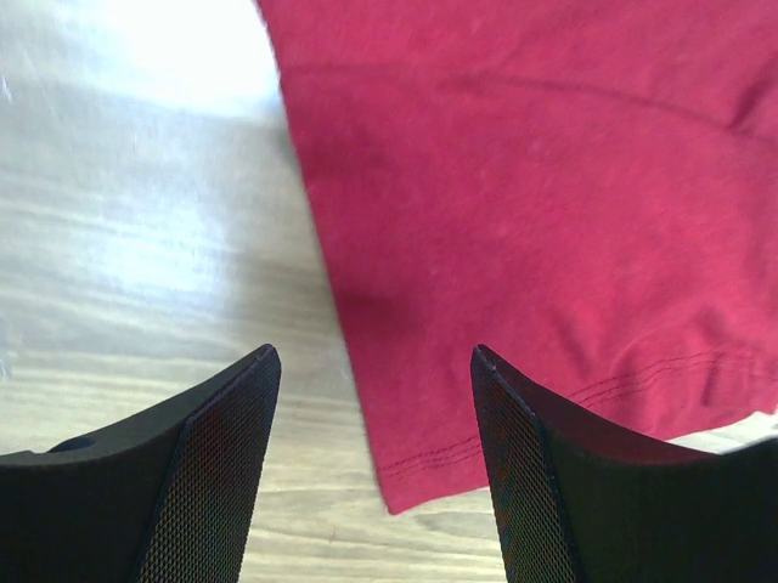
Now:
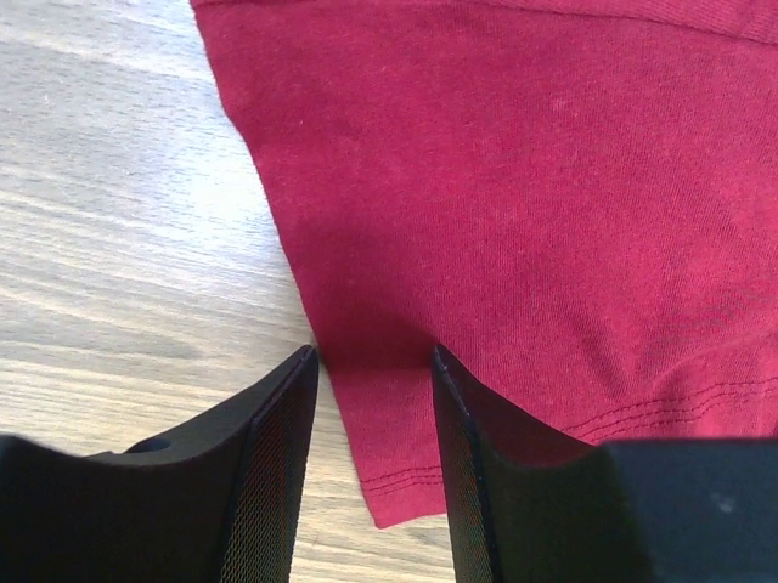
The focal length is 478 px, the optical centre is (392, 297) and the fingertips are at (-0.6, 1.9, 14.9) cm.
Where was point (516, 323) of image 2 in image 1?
[506, 317]
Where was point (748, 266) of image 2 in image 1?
[672, 265]
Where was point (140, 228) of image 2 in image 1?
[201, 246]
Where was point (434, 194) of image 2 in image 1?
[445, 214]
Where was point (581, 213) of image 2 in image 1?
[553, 227]
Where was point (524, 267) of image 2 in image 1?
[512, 271]
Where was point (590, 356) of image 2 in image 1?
[564, 342]
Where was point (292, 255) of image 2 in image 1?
[331, 265]
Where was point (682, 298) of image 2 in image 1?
[629, 291]
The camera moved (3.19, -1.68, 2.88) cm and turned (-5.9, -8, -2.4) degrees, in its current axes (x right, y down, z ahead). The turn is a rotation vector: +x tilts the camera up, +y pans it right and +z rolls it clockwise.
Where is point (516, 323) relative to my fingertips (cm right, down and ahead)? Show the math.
Match in image 1: (506, 317)
Lens distortion: small
With the camera's turn undone = (506, 317) rotated by (5.9, 8, 2.4) degrees = (580, 274)
Shift in x = 580 - 516 = 64 px
Pixels from centre = 580 - 392 = 188 px
Depth = (focal length * move right - pixels from centre * move ahead) / shift = (478 * 3.19 - 188 * 2.88) / 64 = (1524.82 - 541.44) / 64 = 983.38 / 64 = 15.4 cm
Right of the camera = (x - centre x) * depth / focal length = (516 - 392) * 15.4 / 478 = 4.0 cm
Down from the camera = (y - centre y) * depth / focal length = (323 - 297) * 15.4 / 478 = 0.8 cm
Offset = (right, down, depth) - fingertips = (4.0, 0.8, 15.4) - (-0.6, 1.9, 14.9) = (4.6, -1.1, 0.5) cm
Would closing now pinch that exact spot? maybe
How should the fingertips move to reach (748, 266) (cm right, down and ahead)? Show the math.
Match in image 1: (672, 265)
Lens distortion: small
With the camera's turn undone = (672, 265) rotated by (5.9, 8, 2.4) degrees = (777, 224)
Shift in y = 224 - 266 = -42 px
Pixels from centre = 224 - 297 = -73 px
Depth = (focal length * move down - pixels from centre * move ahead) / shift = (478 * (-1.68) - (-73) * 2.88) / (-42) = (-803.04 - (-210.24)) / (-42) = -592.8 / (-42) = 14.1 cm
Right of the camera ~ 10.7 cm
Down from the camera ~ -0.9 cm
Offset = (right, down, depth) - fingertips = (10.7, -0.9, 14.1) - (-0.6, 1.9, 14.9) = (11.3, -2.8, -0.8) cm
Would closing now pinch that exact spot? no
